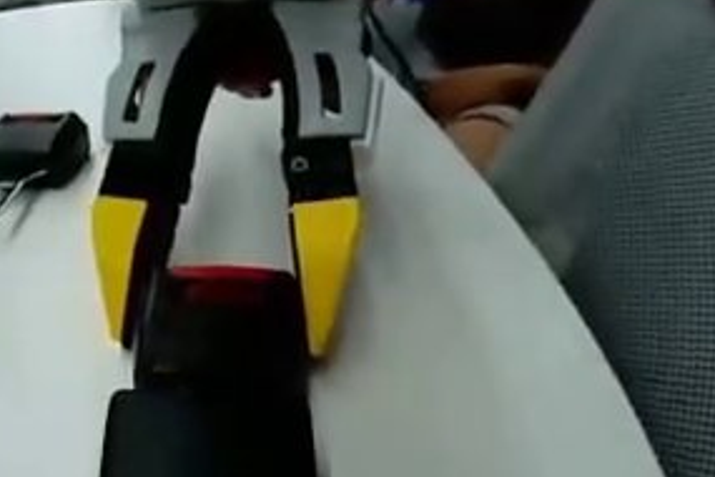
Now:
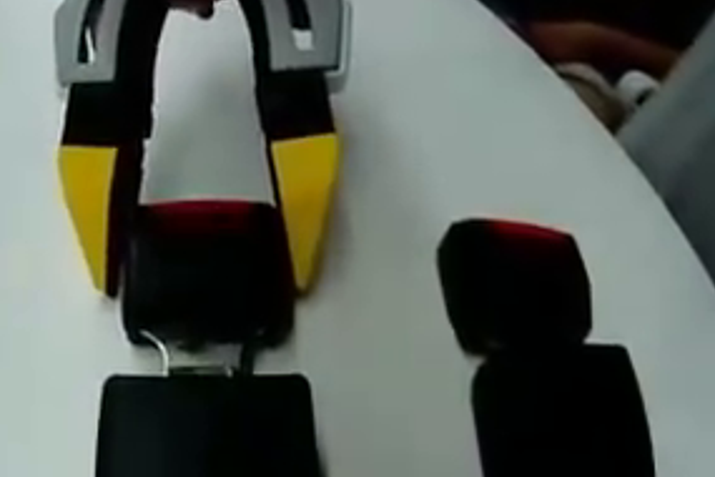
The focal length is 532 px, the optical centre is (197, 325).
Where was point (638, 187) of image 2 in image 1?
[496, 217]
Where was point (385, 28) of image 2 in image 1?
hidden
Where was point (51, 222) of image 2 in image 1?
out of view
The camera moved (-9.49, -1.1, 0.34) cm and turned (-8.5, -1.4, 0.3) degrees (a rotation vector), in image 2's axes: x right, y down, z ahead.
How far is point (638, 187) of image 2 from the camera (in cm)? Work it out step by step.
In image 1: (496, 217)
Lens distortion: too large to triangulate
Estimated depth ~ 21.9 cm
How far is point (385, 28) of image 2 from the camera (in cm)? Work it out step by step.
In image 1: hidden, so can't triangulate
Estimated depth ~ 31.1 cm
